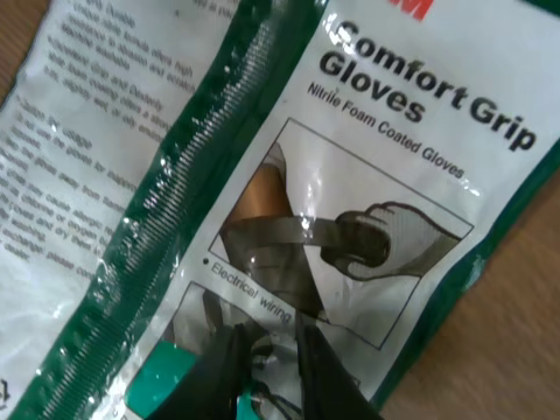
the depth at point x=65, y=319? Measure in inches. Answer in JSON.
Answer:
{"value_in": 3.8}
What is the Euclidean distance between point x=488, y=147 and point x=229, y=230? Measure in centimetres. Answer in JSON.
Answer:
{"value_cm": 5.9}
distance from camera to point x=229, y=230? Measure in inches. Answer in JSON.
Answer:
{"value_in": 3.4}
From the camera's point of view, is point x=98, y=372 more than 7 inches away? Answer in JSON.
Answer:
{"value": false}
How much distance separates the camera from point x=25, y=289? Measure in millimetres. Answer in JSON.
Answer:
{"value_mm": 101}
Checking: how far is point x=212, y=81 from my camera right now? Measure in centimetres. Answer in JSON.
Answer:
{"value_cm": 9.4}
